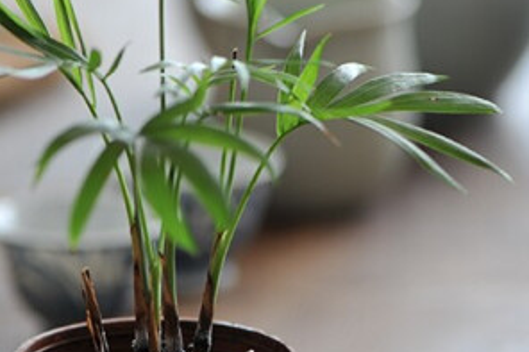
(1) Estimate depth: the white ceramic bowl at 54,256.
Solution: The depth is 105.7 centimetres.
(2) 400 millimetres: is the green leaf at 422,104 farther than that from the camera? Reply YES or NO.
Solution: YES.
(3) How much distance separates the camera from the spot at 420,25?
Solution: It's roughly 137.9 centimetres from the lens.
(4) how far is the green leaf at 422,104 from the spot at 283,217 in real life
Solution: Estimated: 54.8 centimetres.
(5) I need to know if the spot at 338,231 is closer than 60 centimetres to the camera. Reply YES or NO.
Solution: NO.
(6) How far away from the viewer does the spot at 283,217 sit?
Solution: About 127.6 centimetres.
